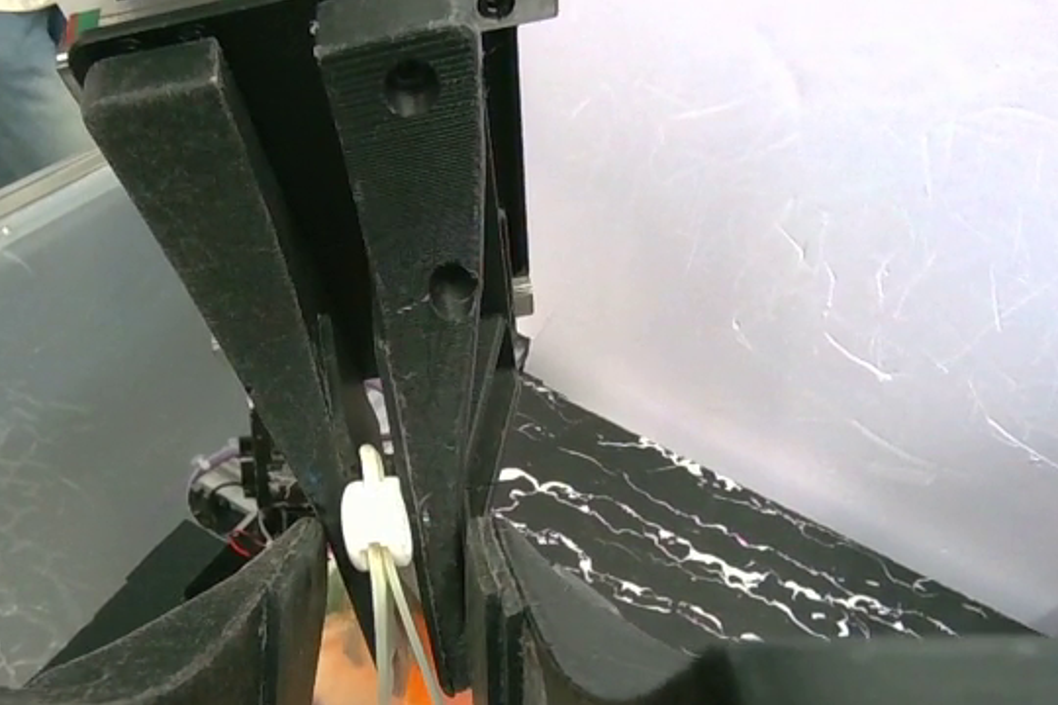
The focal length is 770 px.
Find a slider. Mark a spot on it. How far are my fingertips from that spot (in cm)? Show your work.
Where the fingertips would meet: pixel (398, 528), depth ≈ 14.9 cm
Slider: pixel (375, 521), depth ≈ 14.1 cm
Ahead = object depth - fingertip depth = 14.1 - 14.9 = -0.8 cm
Right of the fingertips ≈ -0.4 cm
Down from the fingertips ≈ -0.2 cm
Straight-line distance = √(ahead² + right² + down²) = √((-0.8)² + (-0.4)² + (-0.2)²) = 0.9 cm
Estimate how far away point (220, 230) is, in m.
0.121
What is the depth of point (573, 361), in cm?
75.3
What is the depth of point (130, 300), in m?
0.749
